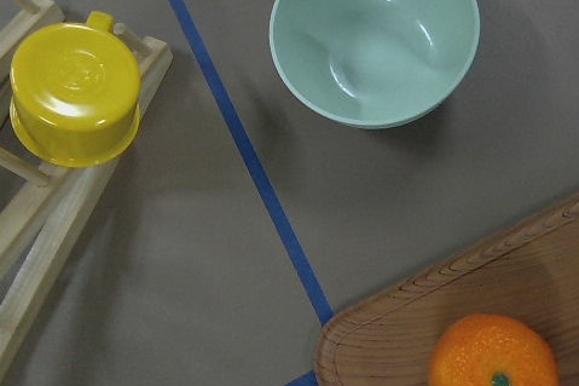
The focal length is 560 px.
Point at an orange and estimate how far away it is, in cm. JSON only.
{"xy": [492, 367], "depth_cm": 29.5}
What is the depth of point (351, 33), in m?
0.411
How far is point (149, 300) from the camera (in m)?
0.387
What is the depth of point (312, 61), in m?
0.394
